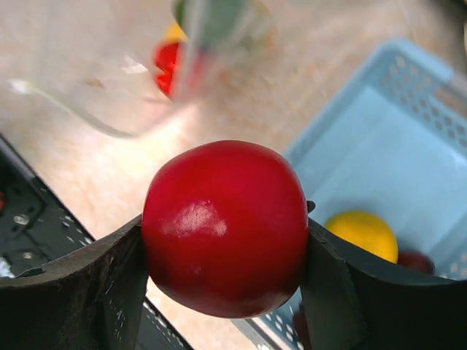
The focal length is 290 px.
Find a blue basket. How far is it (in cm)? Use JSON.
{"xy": [383, 152], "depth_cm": 32.7}
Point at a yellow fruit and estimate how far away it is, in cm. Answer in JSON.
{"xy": [362, 229], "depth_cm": 27.4}
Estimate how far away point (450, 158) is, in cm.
31.4
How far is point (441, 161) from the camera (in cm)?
31.5
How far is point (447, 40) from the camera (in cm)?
32.5
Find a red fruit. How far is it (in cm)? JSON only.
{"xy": [224, 226], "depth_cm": 9.8}
